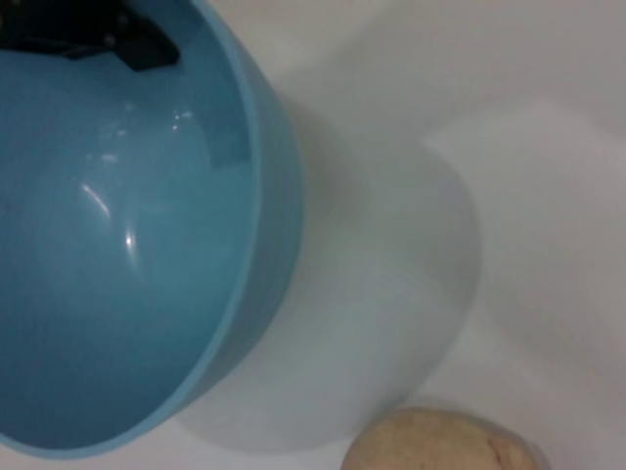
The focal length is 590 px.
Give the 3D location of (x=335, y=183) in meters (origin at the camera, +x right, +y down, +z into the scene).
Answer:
(0.007, -0.024, 0.264)

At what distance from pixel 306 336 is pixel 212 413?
2.15 inches

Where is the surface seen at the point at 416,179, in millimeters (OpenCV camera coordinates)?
(41, -24, 254)

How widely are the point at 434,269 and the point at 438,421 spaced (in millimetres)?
61

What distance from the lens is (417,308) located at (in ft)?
0.795

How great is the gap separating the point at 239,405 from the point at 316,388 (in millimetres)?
37

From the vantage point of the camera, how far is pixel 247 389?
258mm

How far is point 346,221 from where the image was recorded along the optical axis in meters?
0.259

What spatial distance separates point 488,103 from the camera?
0.249 meters

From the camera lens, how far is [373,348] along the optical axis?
0.243 m

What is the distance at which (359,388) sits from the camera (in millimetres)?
241

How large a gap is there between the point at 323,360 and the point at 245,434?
46mm

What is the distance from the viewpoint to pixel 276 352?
0.257 meters

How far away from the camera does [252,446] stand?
0.251m
